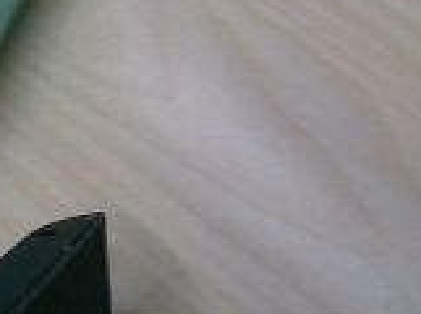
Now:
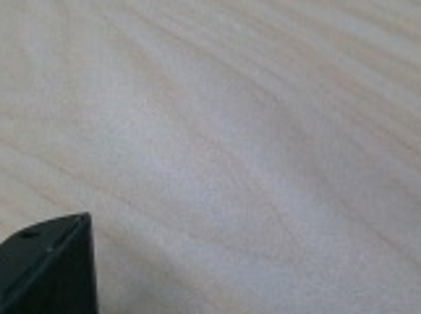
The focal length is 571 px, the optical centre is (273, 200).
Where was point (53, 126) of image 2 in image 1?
[146, 99]
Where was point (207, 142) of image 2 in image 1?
[296, 129]
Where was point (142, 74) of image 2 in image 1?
[233, 55]
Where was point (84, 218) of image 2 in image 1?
on the gripper
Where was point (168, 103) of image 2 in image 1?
[258, 86]
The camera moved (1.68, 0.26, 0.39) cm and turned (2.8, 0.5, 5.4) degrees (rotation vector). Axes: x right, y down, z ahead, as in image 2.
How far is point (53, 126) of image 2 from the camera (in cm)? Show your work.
Same point in image 1: (146, 99)
Lens distortion: small
Without the rotation = (146, 99) rotated by (-2.8, -0.5, -5.4) degrees = (134, 140)
Disparity in x = 134 − 53 = 81 px
Pixels from centre = 134 − 273 = -139 px
Depth = (focal length × move right − pixels from centre × move ahead) ÷ disparity = (571 × 1.68 − (-139) × 0.39) ÷ 81 = (959.28 − (-54.21)) ÷ 81 = 1013.49 ÷ 81 = 12.5 cm
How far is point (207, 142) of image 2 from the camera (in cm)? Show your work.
Same point in image 1: (296, 129)
Lens distortion: small
Without the rotation = (296, 129) rotated by (-2.8, -0.5, -5.4) degrees = (285, 156)
Disparity in x = 285 − 207 = 78 px
Pixels from centre = 285 − 273 = 12 px
Depth = (focal length × move right − pixels from centre × move ahead) ÷ disparity = (571 × 1.68 − 12 × 0.39) ÷ 78 = (959.28 − 4.68) ÷ 78 = 954.6 ÷ 78 = 12.2 cm
